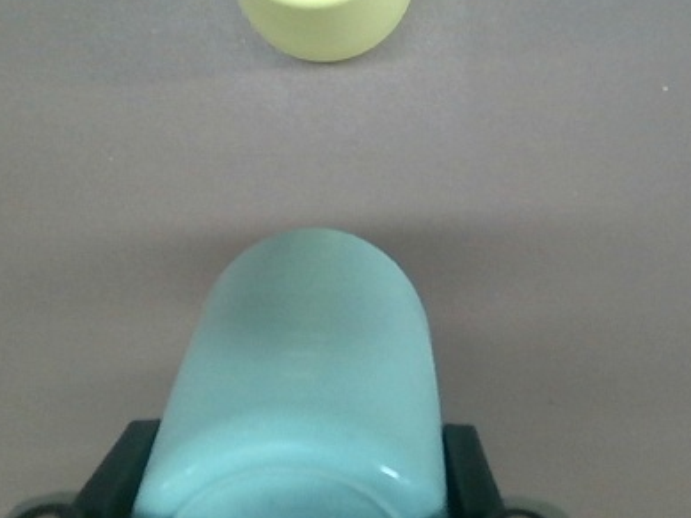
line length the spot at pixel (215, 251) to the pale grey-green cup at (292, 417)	7.7 inches
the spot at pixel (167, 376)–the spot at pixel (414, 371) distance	7.7 inches
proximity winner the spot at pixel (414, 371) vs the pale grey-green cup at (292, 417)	the pale grey-green cup at (292, 417)
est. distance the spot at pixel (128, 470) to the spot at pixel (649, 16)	10.4 inches
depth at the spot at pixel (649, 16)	11.0 inches
